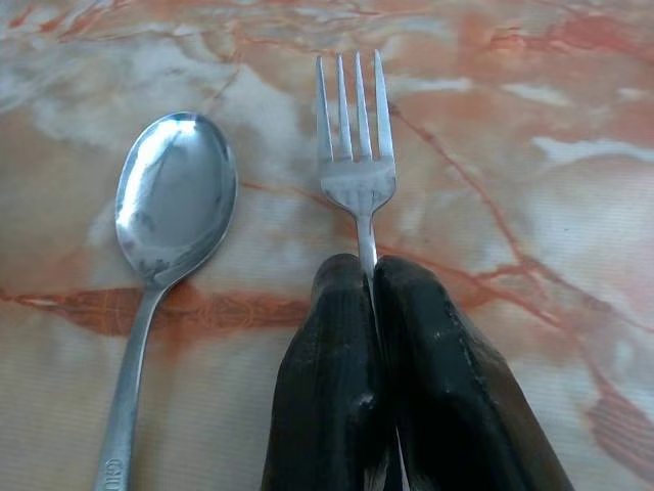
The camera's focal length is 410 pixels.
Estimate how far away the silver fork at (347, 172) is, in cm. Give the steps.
Real span ~ 2.5 cm
Edge pixels: (320, 175), (394, 167)
Span in pixels = sqrt((394 - 320)**2 + (175 - 167)**2) = 74 px
Distance from the camera = focal length * real span / span in pixels = 410 * 2.5 / 74 = 13.9 cm
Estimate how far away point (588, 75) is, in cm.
15.8
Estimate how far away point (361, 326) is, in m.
0.07
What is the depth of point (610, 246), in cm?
11.9
